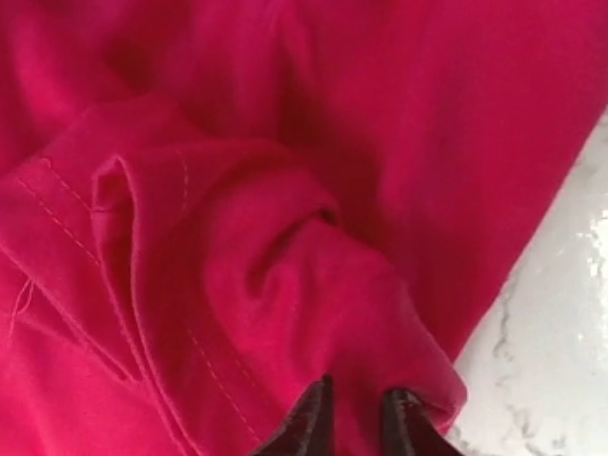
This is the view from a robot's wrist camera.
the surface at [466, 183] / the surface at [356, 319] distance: 4.9 centimeters
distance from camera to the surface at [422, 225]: 17.7 centimeters
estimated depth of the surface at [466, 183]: 17.5 centimeters
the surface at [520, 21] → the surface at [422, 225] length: 5.4 centimeters
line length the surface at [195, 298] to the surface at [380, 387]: 4.9 centimeters
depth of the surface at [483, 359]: 19.3 centimeters
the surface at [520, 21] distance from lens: 16.3 centimeters
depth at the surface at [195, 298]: 16.5 centimeters
